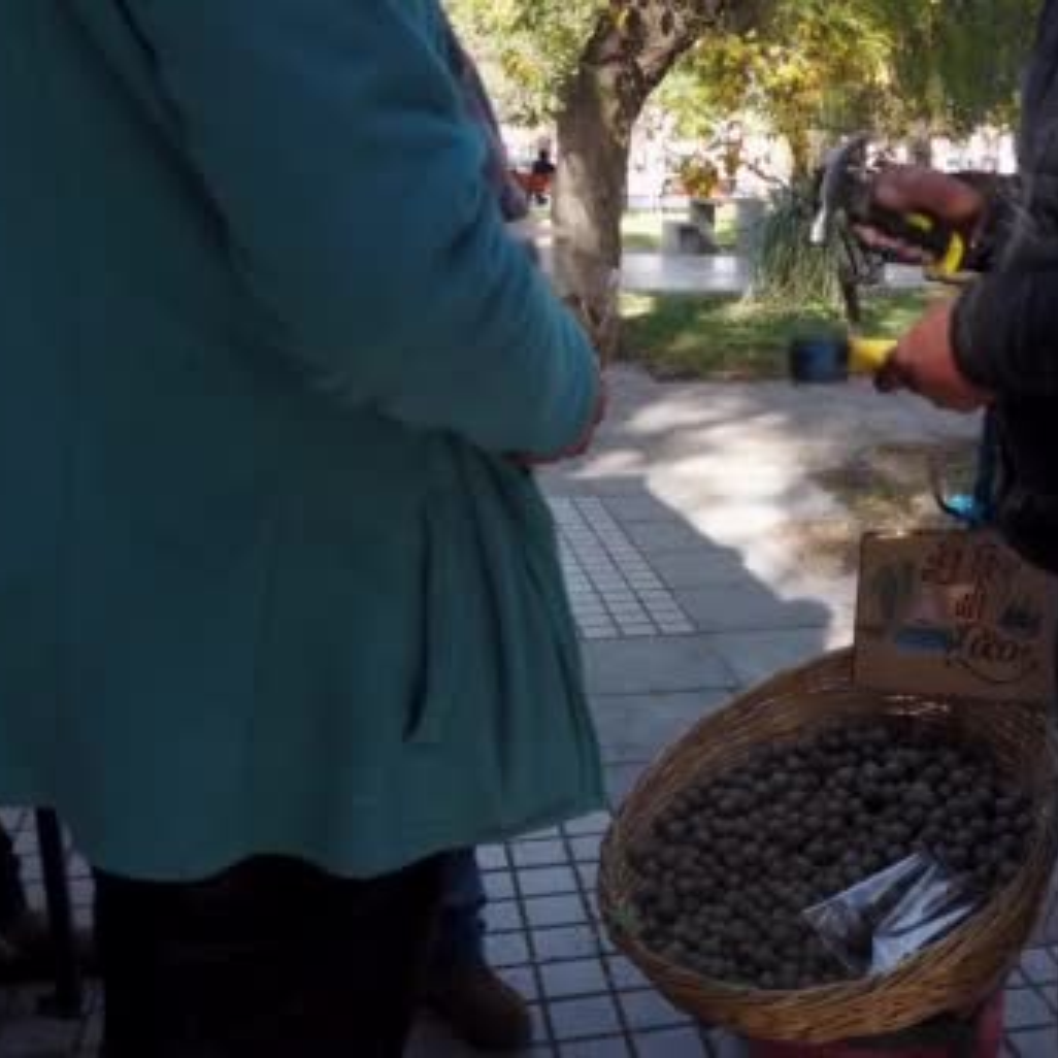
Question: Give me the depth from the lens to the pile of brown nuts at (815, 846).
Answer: The camera is 2892 mm from the pile of brown nuts at (815, 846).

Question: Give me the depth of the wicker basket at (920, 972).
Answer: The camera is 2537 mm from the wicker basket at (920, 972).

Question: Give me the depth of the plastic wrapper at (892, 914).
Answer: The camera is 2720 mm from the plastic wrapper at (892, 914).

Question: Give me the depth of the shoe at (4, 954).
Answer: The camera is 3113 mm from the shoe at (4, 954).

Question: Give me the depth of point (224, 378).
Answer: The camera is 1976 mm from point (224, 378).

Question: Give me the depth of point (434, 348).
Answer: The camera is 1911 mm from point (434, 348).

